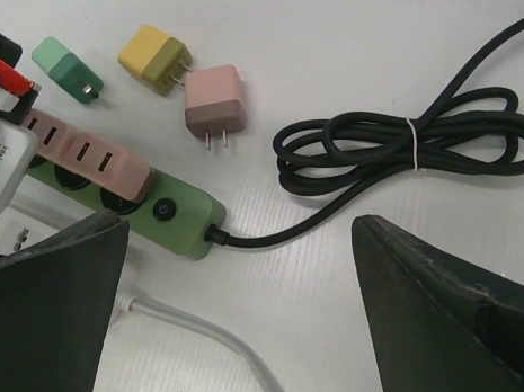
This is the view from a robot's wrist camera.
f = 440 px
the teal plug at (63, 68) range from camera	13 in
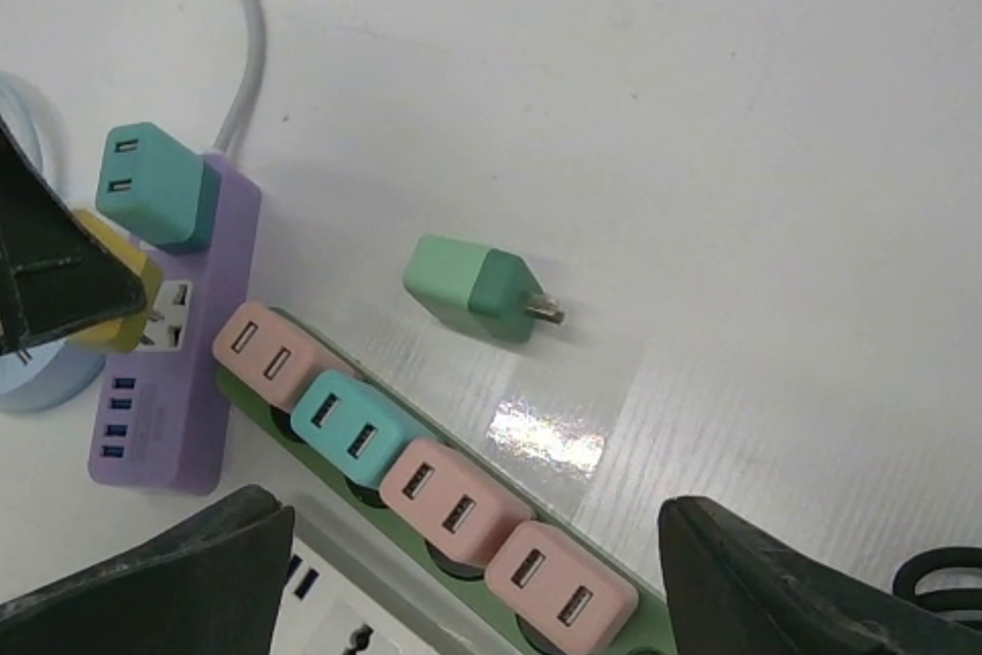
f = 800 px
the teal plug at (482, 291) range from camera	12 in
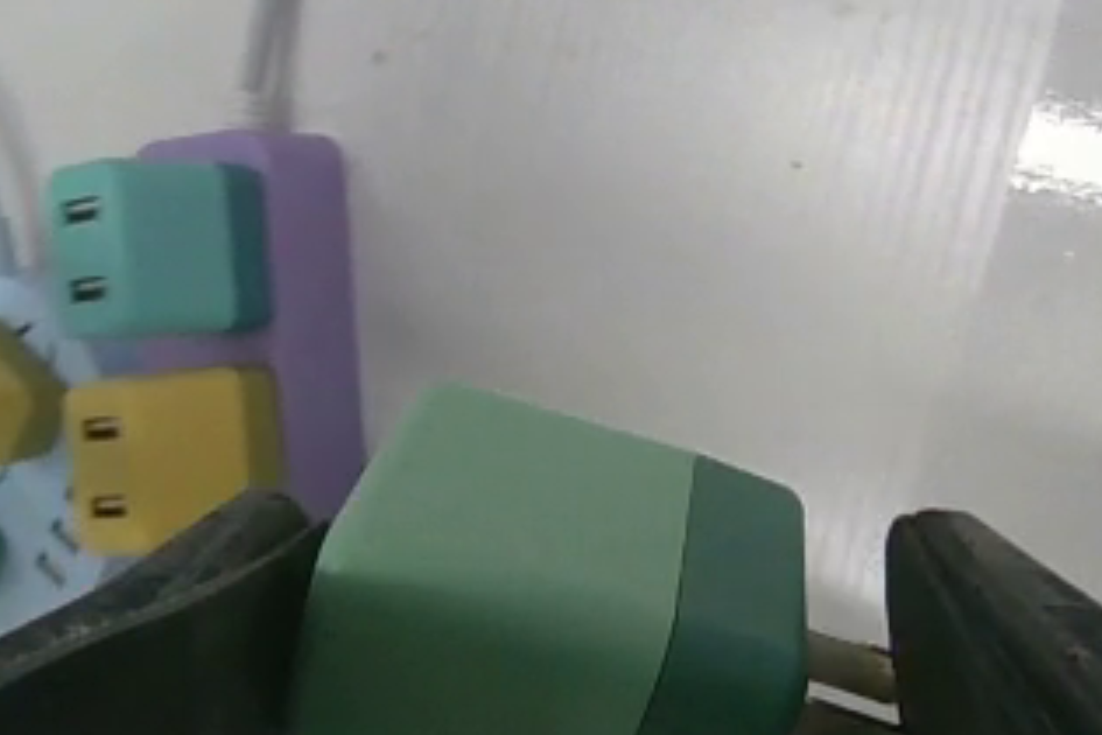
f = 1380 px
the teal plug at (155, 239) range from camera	12 in
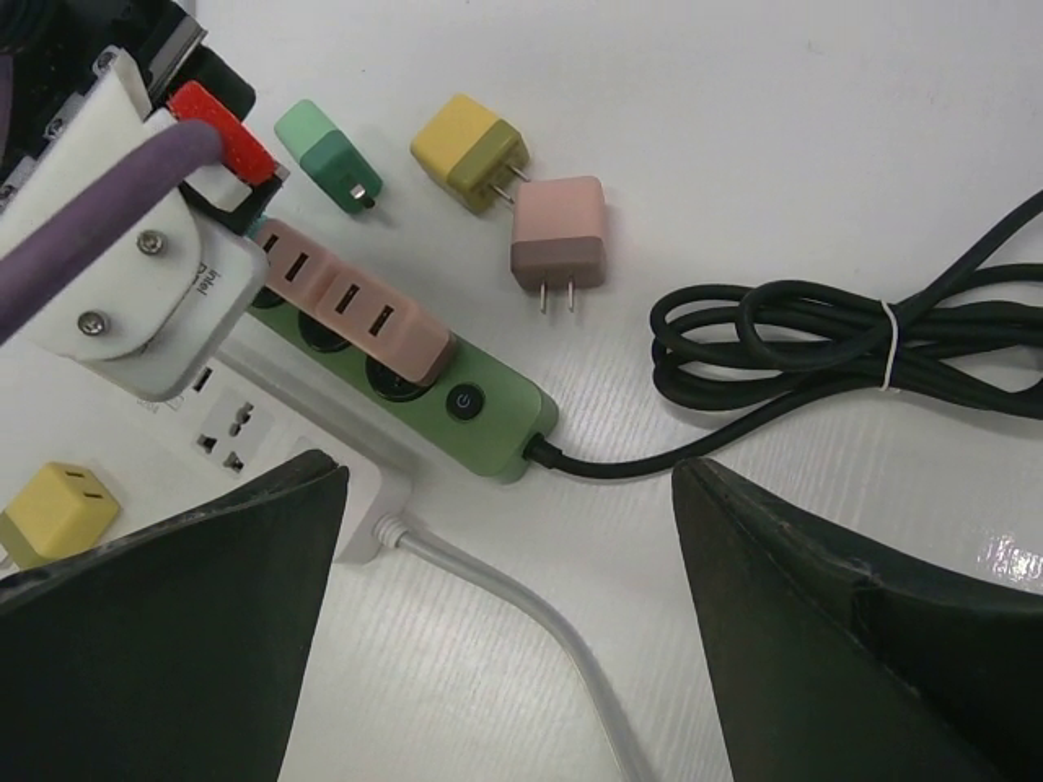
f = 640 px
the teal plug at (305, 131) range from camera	12 in
